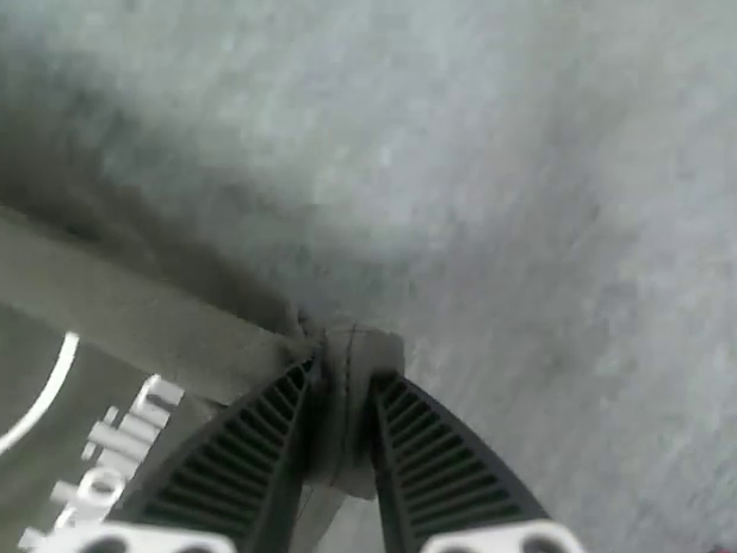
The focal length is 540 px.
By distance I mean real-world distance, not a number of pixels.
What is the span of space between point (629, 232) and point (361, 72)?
5.01 inches

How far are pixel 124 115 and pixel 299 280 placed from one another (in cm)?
8.0

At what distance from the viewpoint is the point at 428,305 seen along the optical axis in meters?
0.204

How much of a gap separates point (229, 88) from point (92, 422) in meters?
0.118

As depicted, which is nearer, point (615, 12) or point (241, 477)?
point (241, 477)

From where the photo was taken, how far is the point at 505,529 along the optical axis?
75 mm

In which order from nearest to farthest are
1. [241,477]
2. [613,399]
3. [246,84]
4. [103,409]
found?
[241,477]
[103,409]
[246,84]
[613,399]

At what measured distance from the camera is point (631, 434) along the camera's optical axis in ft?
0.729

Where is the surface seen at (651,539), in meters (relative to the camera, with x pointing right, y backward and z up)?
(0.120, -0.224, -0.111)

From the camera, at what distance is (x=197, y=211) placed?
187 millimetres

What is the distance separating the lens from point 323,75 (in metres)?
0.197

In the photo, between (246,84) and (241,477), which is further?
(246,84)

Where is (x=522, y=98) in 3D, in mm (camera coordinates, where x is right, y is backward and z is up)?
(62, -214, 71)

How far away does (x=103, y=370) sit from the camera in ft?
0.551

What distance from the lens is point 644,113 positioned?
226mm

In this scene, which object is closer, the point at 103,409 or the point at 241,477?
the point at 241,477

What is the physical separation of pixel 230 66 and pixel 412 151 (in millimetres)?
71

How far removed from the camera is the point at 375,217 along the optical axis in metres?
0.200

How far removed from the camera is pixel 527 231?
0.699 feet

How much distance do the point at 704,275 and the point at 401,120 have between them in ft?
0.486

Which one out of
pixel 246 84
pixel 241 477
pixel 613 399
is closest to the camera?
pixel 241 477

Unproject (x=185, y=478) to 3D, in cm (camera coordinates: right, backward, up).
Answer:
(-2.9, -8.7, -3.2)

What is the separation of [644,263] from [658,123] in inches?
2.38
